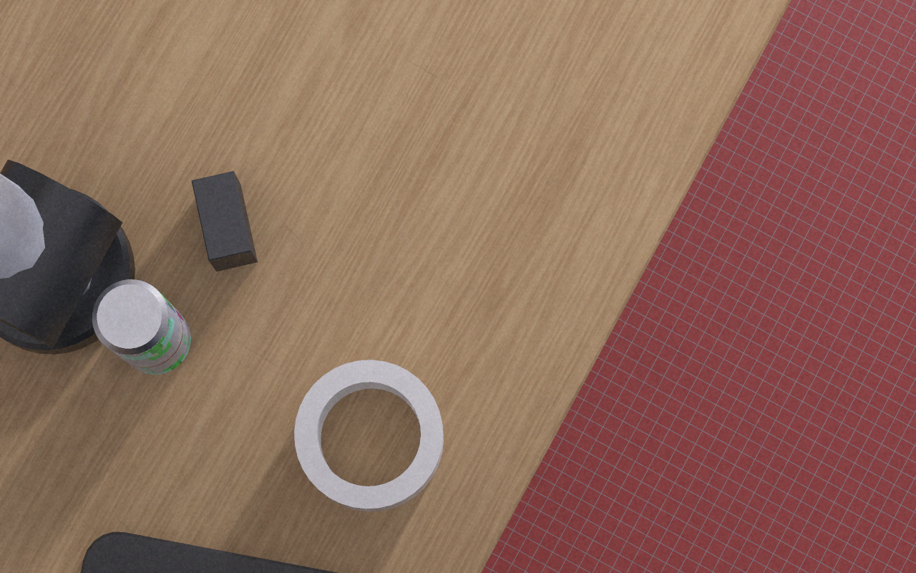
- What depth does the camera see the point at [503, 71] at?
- 5.4 ft.
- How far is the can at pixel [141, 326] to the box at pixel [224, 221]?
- 0.4 ft.
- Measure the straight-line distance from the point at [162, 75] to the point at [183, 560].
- 1.2 ft.
